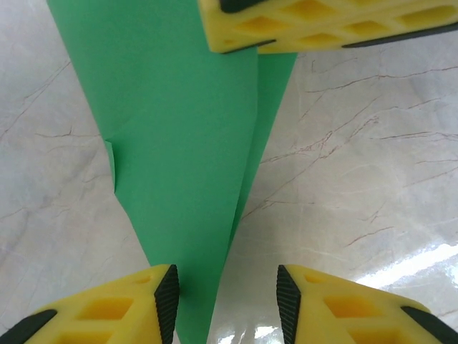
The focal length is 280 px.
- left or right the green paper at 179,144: left
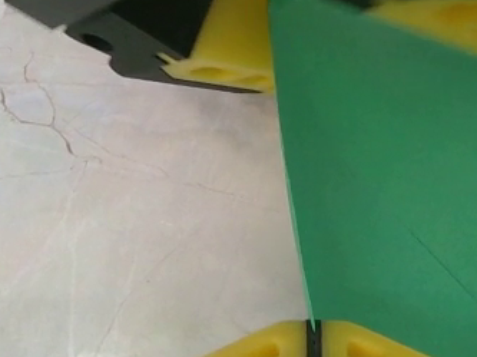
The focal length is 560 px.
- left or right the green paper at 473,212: right
